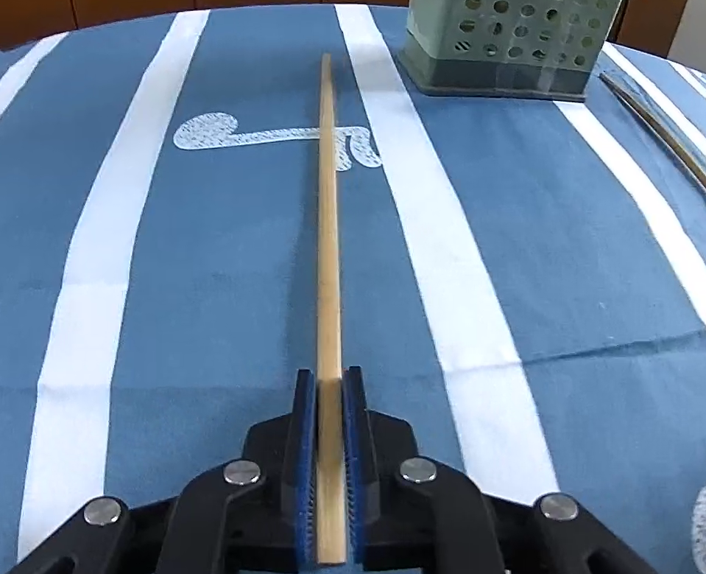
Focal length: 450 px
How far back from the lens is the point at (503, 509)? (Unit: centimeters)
7.5 cm
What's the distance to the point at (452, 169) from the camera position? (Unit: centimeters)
20.3 cm
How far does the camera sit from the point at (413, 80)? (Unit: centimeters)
25.5 cm
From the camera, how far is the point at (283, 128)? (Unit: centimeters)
21.2 cm
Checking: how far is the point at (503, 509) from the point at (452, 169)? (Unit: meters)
0.161 m
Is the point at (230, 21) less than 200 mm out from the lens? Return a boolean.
false
